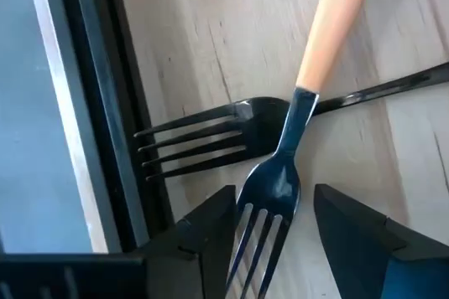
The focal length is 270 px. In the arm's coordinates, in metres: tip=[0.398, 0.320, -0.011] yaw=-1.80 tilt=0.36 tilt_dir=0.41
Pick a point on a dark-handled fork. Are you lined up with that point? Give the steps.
Dark-handled fork: at (256, 114)
Spot straight below the gripper: (278, 197)
Error right in the image ≈ -0.006 m
Error up in the image ≈ 0.034 m
Image right, in the arm's axes = (cos(yaw), sin(yaw)) = (cos(-1.80), sin(-1.80)) = (-0.227, -0.974)
Image up, in the arm's axes = (-sin(yaw), cos(yaw)) = (0.974, -0.227)
Move = error right * image right + error up * image up = -0.006 * (-0.227, -0.974) + 0.034 * (0.974, -0.227) = (0.034, -0.002) m
New position = tip + move = (0.398, 0.320) + (0.034, -0.002) = (0.432, 0.318) m
Length of the move = sqrt(0.034^2 + (-0.002)^2) = 0.034 m
Lined up (within 0.02 m)? 0.034 >= 0.02, so no
